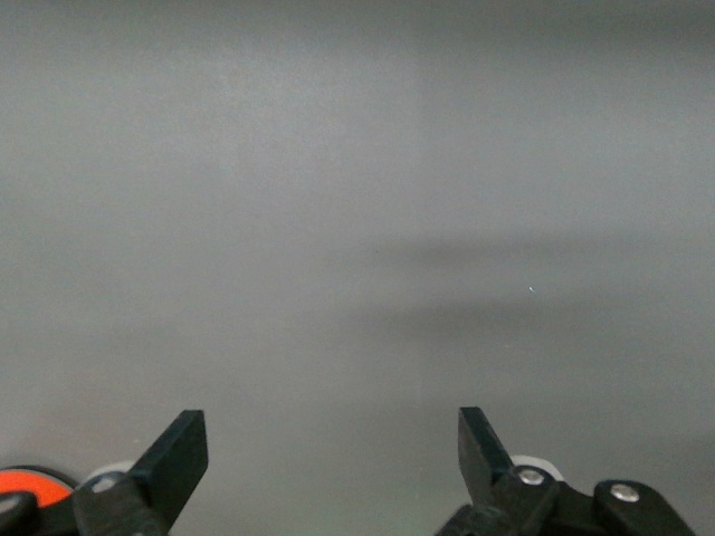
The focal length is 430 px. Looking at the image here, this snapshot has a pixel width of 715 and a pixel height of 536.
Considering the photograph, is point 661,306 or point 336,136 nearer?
point 336,136

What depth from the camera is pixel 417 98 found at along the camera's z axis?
1.531 ft

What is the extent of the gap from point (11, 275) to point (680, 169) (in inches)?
31.23

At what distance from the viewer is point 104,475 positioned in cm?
11.2

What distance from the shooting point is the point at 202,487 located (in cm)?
59.5

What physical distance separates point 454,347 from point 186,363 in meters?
0.34

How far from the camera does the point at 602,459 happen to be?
0.58m

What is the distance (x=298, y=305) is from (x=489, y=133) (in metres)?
0.30

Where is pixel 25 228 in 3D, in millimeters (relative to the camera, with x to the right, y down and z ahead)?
(-395, -52, 505)

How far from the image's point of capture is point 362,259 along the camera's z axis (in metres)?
0.51

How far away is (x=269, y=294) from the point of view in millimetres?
524

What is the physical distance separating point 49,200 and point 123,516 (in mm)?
526

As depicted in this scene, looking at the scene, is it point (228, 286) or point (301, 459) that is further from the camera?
point (301, 459)

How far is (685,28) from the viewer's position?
0.45 metres

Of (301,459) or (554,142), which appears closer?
(554,142)

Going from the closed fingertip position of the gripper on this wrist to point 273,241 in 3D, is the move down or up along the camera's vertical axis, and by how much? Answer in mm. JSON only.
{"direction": "up", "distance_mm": 99}

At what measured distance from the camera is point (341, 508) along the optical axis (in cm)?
60.2

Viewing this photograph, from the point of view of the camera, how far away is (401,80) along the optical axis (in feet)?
1.52

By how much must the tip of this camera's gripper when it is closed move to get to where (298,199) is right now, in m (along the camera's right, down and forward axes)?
(-0.061, -0.146, 0.331)

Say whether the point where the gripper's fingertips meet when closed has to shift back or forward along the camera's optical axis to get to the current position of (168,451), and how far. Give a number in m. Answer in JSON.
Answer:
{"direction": "back", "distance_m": 0.042}

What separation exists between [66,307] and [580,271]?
24.71 inches

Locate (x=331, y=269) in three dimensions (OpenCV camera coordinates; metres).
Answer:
(-0.035, -0.004, 0.515)

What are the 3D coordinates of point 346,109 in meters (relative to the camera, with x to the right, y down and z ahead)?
(-0.015, -0.177, 0.470)

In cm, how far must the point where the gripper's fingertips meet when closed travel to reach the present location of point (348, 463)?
46.3

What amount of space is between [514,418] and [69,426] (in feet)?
1.93
